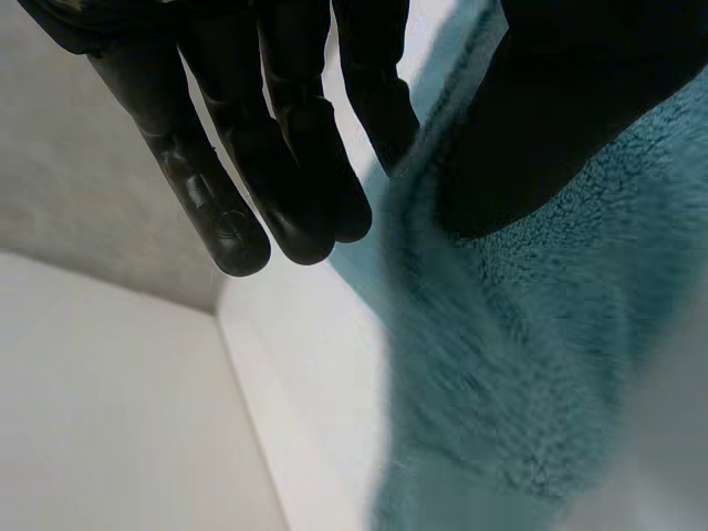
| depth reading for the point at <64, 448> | 35.1 centimetres. |
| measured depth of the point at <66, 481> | 33.1 centimetres. |
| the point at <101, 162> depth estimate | 55.4 centimetres. |
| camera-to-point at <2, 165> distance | 50.0 centimetres. |
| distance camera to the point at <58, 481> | 32.8 centimetres. |
